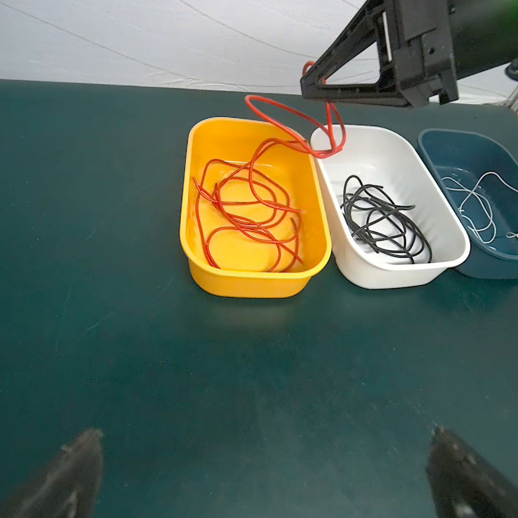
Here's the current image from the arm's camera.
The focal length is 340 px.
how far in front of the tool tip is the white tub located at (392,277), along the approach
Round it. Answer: 28 cm.
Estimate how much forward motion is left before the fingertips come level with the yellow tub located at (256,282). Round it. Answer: 24 cm.
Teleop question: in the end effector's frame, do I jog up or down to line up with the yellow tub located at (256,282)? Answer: Down.
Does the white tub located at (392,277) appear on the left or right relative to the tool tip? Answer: Right.
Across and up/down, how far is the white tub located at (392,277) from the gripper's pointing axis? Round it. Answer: 15 cm right; 10 cm down.
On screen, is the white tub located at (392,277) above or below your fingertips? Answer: Above.
